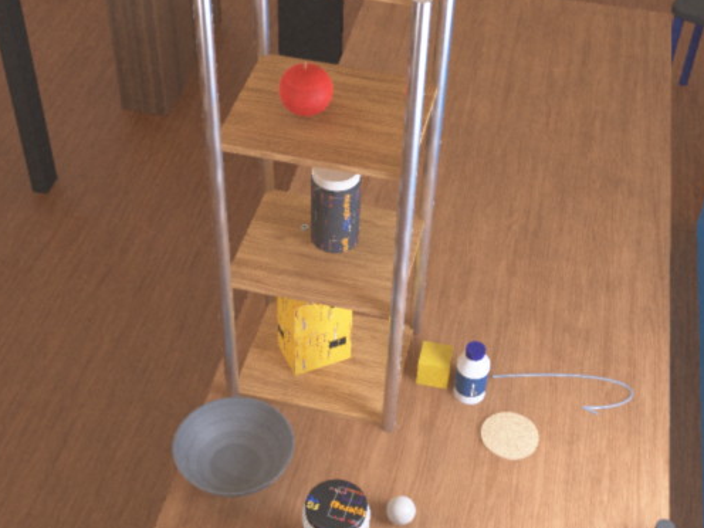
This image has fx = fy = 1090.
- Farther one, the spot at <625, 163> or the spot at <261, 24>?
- the spot at <625, 163>
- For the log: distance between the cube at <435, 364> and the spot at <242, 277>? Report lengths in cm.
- 35 centimeters
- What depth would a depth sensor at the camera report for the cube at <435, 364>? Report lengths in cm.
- 167 centimeters
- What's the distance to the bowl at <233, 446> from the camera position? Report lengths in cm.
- 160 centimeters
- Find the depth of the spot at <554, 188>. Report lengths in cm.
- 206 centimeters
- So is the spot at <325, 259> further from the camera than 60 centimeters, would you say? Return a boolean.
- true
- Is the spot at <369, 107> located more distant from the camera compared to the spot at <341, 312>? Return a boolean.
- false
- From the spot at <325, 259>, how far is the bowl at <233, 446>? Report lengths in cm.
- 31 centimeters
